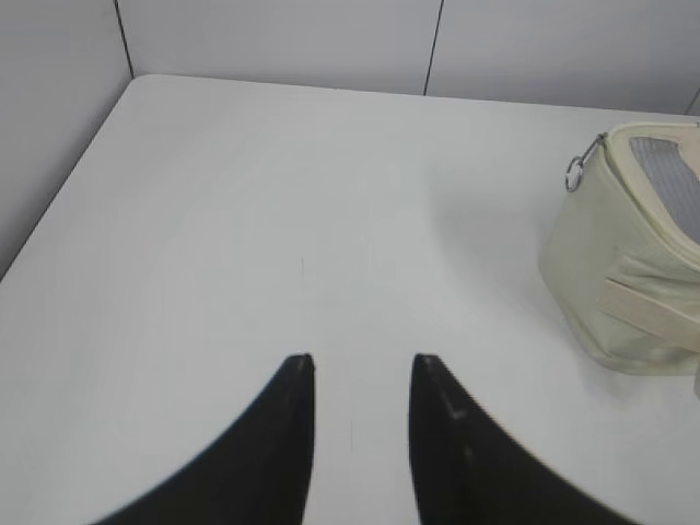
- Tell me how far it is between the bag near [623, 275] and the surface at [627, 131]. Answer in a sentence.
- distance from the bag near [623, 275] to the surface at [627, 131] is roughly 9.5 cm
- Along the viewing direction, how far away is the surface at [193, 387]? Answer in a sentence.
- From the viewpoint of this photo, the surface at [193, 387] is 34.3 cm away.
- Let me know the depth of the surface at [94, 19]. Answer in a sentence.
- The surface at [94, 19] lies at roughly 52.6 cm from the camera.
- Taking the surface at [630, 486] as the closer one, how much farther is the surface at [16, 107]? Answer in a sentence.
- Taking the surface at [630, 486] as the reference, the surface at [16, 107] is farther away by 9.6 cm.
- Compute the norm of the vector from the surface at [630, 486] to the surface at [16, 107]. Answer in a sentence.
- From the surface at [630, 486] to the surface at [16, 107] it is 50.3 cm.
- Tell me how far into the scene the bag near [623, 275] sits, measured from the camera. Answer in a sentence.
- The bag near [623, 275] appears at a camera distance of 33.0 cm.
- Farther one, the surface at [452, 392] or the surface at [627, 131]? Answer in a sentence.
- Of the surface at [452, 392] and the surface at [627, 131], the camera is farther from the surface at [627, 131].
